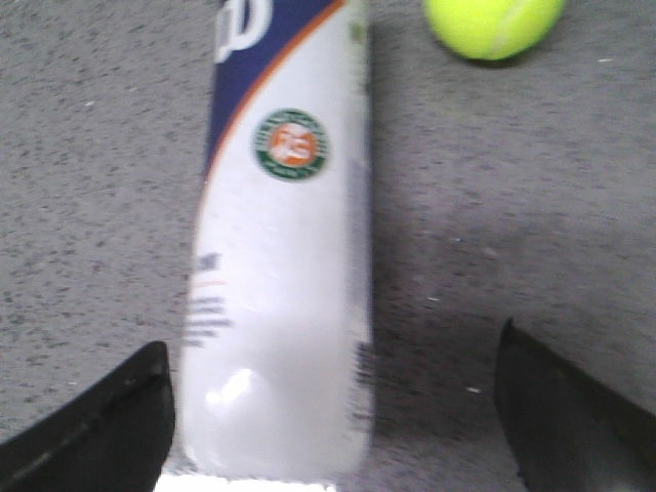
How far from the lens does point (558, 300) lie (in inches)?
9.62

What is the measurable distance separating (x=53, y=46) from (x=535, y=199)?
289 millimetres

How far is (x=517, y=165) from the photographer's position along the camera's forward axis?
0.27 meters

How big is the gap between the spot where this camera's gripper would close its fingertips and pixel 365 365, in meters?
0.07

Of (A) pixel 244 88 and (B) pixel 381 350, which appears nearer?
(A) pixel 244 88

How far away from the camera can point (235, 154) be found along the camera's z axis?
0.636 feet

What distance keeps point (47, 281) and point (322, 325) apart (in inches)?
6.48

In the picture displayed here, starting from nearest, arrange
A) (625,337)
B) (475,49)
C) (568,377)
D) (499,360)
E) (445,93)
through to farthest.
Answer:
(568,377), (499,360), (625,337), (475,49), (445,93)

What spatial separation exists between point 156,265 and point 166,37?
0.459 ft

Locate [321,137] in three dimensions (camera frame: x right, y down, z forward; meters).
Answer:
(-0.001, -0.038, 0.198)

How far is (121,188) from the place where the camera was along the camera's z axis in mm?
273

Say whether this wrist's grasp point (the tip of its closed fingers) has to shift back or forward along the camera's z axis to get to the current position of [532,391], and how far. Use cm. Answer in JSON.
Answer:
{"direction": "back", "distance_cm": 2.1}

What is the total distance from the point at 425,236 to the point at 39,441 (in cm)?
20.7

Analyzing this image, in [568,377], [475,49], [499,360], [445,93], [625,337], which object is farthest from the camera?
[445,93]

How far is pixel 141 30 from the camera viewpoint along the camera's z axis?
0.30m

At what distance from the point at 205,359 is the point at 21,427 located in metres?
0.13

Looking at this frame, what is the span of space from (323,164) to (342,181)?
11mm

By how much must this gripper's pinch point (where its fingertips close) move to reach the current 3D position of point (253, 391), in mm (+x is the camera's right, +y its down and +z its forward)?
(-26, 18, 45)

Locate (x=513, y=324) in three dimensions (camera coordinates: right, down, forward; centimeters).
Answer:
(8.8, 4.2, 23.8)

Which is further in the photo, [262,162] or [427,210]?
[427,210]

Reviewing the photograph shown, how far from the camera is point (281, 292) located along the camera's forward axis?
0.17 m

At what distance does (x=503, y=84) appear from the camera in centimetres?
28.2

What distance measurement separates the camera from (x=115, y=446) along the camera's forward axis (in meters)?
0.09

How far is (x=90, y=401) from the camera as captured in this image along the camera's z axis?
0.09 meters

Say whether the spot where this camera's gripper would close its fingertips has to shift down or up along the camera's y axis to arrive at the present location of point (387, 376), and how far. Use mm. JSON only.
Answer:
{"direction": "down", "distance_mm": 35}

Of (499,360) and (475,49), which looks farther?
(475,49)

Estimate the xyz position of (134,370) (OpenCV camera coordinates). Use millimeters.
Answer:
(-36, 26, 97)
